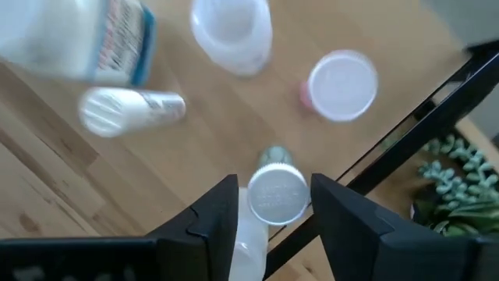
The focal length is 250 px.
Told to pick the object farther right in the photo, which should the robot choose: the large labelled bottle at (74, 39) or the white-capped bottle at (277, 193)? the white-capped bottle
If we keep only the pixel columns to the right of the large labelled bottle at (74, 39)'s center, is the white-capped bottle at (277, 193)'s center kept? yes
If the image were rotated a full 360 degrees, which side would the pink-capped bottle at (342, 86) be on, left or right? right
